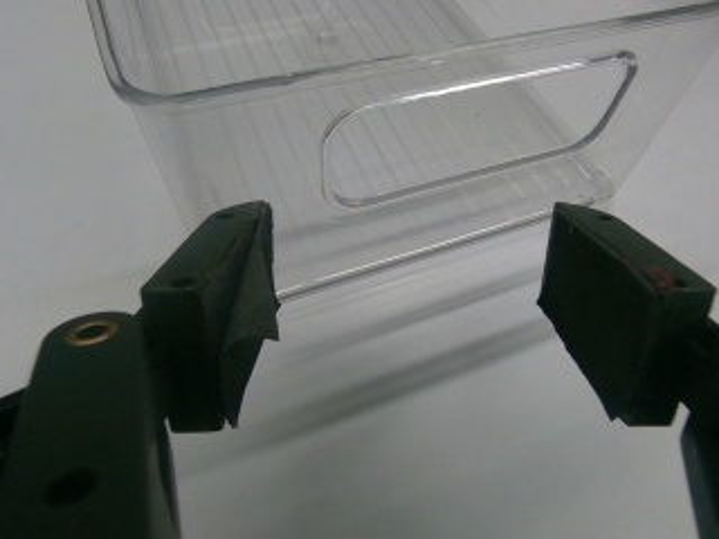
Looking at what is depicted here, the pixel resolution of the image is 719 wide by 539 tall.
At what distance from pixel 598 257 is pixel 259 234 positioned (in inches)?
2.58

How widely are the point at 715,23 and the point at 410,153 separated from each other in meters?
0.10

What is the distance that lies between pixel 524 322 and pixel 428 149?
81mm

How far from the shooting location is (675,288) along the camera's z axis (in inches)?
2.87

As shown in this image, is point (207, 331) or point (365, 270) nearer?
point (207, 331)

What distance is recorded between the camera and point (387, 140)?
0.20m

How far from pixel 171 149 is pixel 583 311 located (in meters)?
0.09

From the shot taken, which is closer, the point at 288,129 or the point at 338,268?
the point at 288,129

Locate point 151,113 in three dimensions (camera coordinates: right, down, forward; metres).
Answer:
(-0.036, -0.027, 0.086)

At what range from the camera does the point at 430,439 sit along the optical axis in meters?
0.14

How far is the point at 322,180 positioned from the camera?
0.375 feet

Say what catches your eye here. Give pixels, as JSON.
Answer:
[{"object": "clear bin", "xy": [383, 102]}]

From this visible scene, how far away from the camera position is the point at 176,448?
0.13 meters

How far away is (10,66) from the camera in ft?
0.71

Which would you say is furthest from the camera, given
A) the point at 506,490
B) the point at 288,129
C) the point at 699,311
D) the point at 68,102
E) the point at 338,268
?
the point at 68,102

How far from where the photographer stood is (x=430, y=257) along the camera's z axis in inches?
6.66

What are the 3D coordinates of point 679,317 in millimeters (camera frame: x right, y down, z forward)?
(50, 8, 74)

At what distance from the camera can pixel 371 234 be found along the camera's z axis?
0.17m
